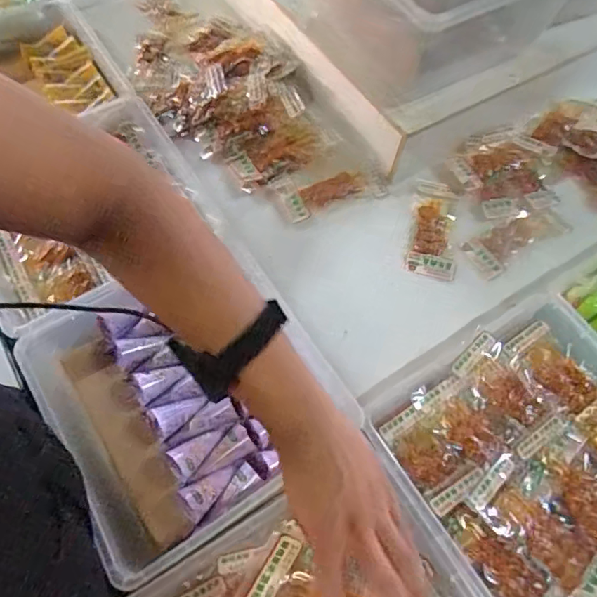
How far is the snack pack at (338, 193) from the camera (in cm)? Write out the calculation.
Endpoints: (278, 208), (384, 181)
Physical size: about 15.9 cm
Apparent size = sqrt((384 - 278)^2 + (208 - 181)^2) = 109 px
Focal length: about 520 px
Distance from the camera = focal length * physical size / apparent size = 520 * 15.9 / 109 = 75.9 cm
